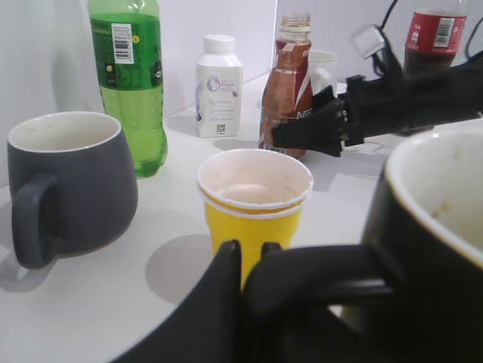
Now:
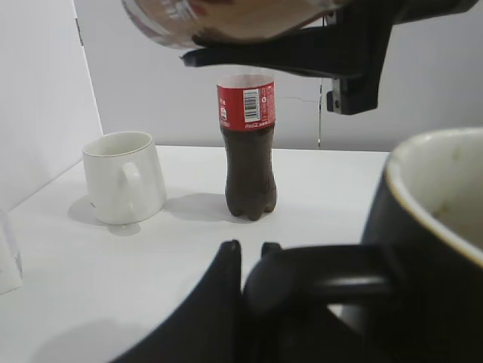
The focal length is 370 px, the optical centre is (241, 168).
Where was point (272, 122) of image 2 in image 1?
[454, 52]
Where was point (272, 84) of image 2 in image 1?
[465, 17]
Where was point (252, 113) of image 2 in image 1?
[442, 39]
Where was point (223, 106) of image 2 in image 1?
[416, 30]
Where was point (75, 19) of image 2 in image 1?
out of view
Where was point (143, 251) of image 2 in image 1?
hidden
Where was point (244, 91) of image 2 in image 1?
[442, 19]
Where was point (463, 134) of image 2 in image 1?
moved
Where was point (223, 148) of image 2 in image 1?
hidden
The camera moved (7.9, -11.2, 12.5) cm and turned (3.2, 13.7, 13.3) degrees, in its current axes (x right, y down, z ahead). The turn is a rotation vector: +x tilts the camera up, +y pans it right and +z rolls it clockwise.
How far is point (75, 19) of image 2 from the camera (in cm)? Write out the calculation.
Same point in image 1: out of view, so can't triangulate
Depth ≈ 61.6 cm
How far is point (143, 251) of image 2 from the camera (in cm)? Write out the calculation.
Same point in image 1: hidden, so can't triangulate
Depth ≈ 39.2 cm
